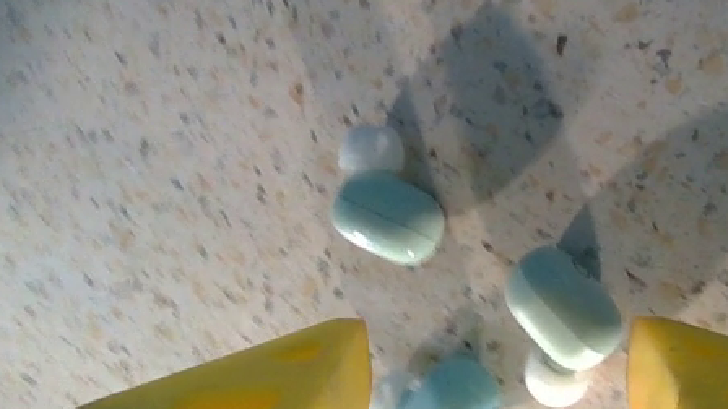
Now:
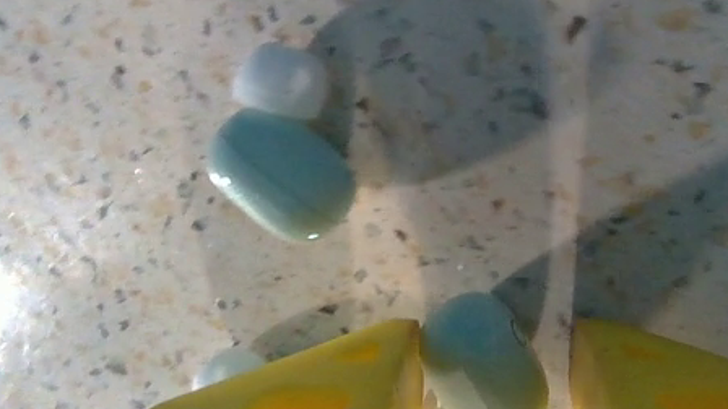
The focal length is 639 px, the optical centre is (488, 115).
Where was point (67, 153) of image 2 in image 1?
[236, 266]
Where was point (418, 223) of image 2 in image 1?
[497, 232]
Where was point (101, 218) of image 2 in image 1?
[268, 311]
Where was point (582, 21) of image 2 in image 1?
[564, 38]
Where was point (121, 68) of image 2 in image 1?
[261, 188]
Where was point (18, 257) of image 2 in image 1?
hidden
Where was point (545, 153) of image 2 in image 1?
[571, 143]
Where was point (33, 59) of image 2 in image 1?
[201, 201]
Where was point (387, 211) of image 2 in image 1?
[473, 231]
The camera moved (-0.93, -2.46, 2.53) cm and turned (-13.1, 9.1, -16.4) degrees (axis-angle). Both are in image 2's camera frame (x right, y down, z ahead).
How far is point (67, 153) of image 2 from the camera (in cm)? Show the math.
Same point in image 1: (236, 266)
Lens distortion: small
Without the rotation = (236, 266) rotated by (13.1, -9.1, 16.4) degrees = (101, 28)
Parallax in y = 28 - 153 = -125 px
Pixels from centre = 28 - 115 = -87 px
Depth = (focal length * move down - pixels from centre * move ahead) / parallax = (639 * (-2.46) - (-87) * 2.53) / (-125) = (-1571.94 - (-220.11)) / (-125) = -1351.83 / (-125) = 10.8 cm
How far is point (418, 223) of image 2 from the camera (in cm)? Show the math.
Same point in image 1: (497, 232)
Lens distortion: small
Without the rotation = (497, 232) rotated by (13.1, -9.1, 16.4) degrees = (384, 70)
Parallax in y = 70 - 223 = -153 px
Pixels from centre = 70 - 115 = -45 px
Depth = (focal length * move down - pixels from centre * move ahead) / parallax = (639 * (-2.46) - (-45) * 2.53) / (-153) = (-1571.94 - (-113.85)) / (-153) = -1458.09 / (-153) = 9.5 cm
